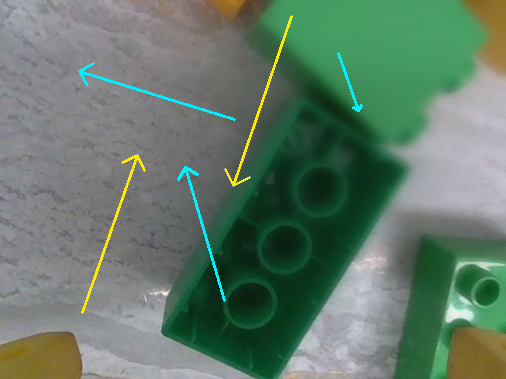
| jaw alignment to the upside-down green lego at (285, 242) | right by 0.006 meters, up by 0.009 meters |
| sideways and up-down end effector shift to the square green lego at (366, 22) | right by 0.021 meters, up by 0.062 meters |
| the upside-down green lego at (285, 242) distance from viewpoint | 0.115 meters |
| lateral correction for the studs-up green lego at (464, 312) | right |
